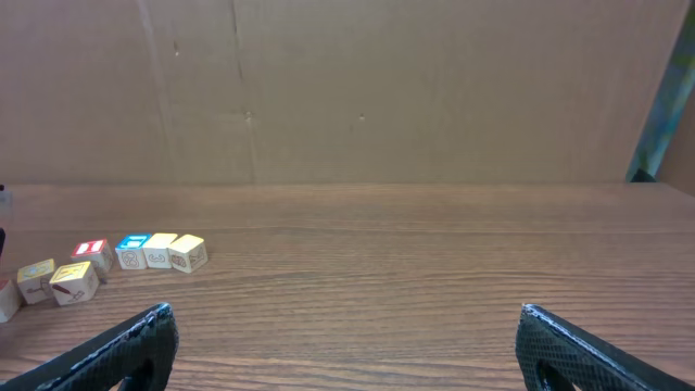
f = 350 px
Question for the scene: gripper goes 600 mm ahead in its facing direction — is the pale block at x=187, y=251 still beyond it? Answer: no
Question for the scene: gripper goes 300 mm ahead in its facing direction — is the wooden block at x=73, y=282 still beyond it? Answer: no
Where's the wooden block at x=73, y=282 relative to the claw, left or right? Answer: Horizontally, the wooden block at x=73, y=282 is offset from the gripper to the left.
I need to line up with the pale block at x=187, y=251. How far sideways? Answer: Centering the tool tip on the pale block at x=187, y=251 calls for a sideways translation of 179 mm to the left.
